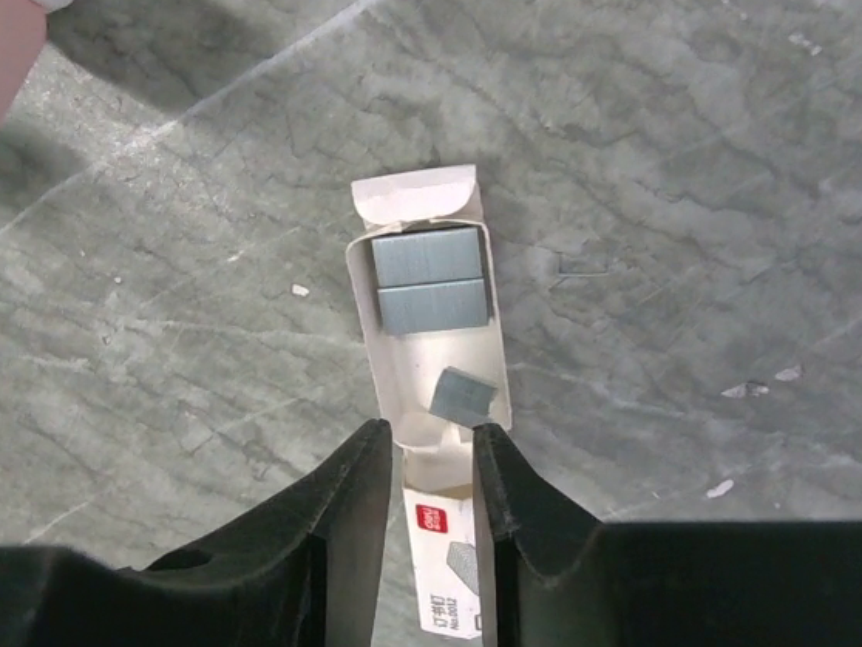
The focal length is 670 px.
What's the distance from the claw tips to the white carton seen at (419, 199)? (in mm) Tell me briefly.

Looks like 52 mm.

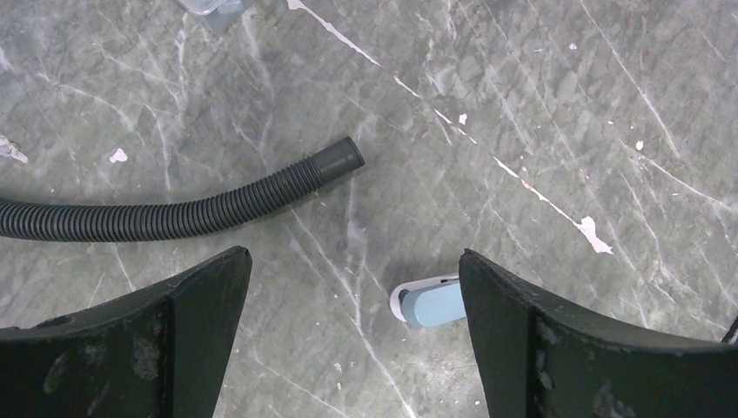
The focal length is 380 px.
What's the distance from the claw tips to the black corrugated hose seen at (31, 221)? (in mm) Tell me briefly.

Looks like 233 mm.

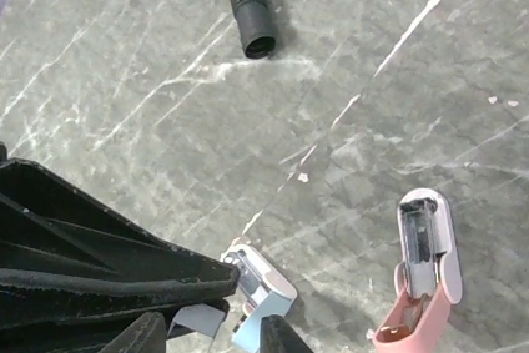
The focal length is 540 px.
What's the distance from the claw tips to the pink stapler seen at (408, 333)? (in mm) Tell me briefly.

Looks like 127 mm.

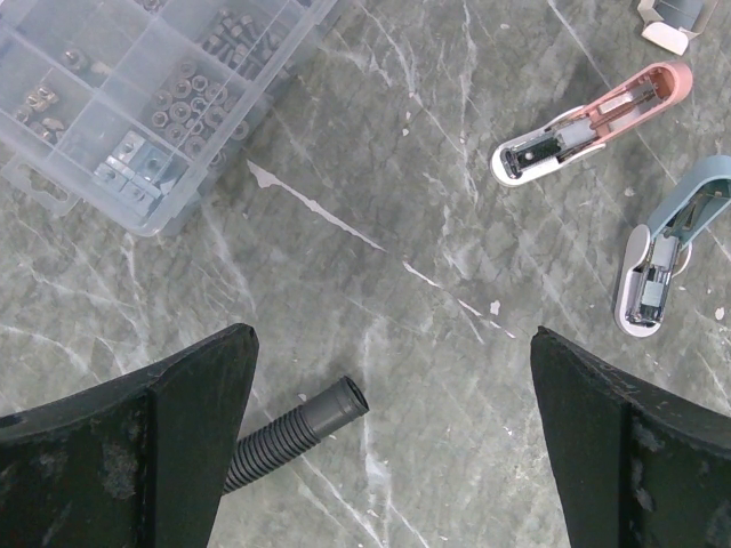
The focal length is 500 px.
What's the distance from the claw tips to the blue-grey mini stapler seen at (706, 191)? (in mm) Tell me briefly.

Looks like 198 mm.

